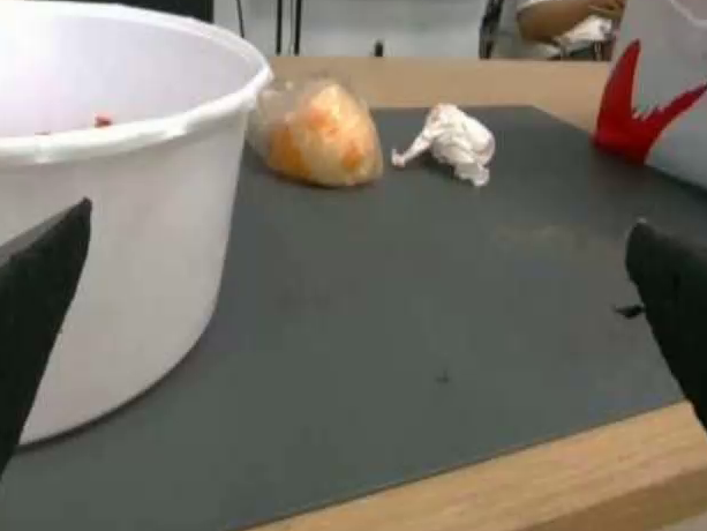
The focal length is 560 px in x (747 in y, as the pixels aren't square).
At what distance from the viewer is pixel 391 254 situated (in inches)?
13.83

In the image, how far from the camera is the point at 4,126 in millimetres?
312

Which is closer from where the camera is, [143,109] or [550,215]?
[143,109]

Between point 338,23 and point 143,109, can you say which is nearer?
point 143,109

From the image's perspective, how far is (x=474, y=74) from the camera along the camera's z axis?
82.7 centimetres

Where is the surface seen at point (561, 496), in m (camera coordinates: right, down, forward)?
(0.077, 0.064, 0.220)

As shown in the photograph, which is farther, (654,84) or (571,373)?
(654,84)

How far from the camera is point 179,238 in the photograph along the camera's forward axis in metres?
0.209

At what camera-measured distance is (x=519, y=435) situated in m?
0.241

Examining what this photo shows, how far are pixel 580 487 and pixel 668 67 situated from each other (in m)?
0.378

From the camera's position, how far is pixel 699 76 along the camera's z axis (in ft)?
1.536

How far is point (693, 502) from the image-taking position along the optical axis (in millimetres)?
247

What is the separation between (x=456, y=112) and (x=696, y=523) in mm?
291

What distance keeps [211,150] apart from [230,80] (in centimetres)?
8.6

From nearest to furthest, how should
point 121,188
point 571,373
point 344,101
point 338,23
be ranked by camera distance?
point 121,188 → point 571,373 → point 344,101 → point 338,23

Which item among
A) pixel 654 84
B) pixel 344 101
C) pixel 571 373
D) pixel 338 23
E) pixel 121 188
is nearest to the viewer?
pixel 121 188

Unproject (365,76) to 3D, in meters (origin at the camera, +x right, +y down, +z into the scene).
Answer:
(0.014, -0.188, 0.735)

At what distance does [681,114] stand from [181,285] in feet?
1.493

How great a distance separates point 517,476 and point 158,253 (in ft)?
0.494

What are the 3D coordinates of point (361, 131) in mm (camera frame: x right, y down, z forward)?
(5, -76, 418)

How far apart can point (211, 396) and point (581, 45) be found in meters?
1.959

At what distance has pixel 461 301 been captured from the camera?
0.318 metres

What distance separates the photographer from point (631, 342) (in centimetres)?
30.9
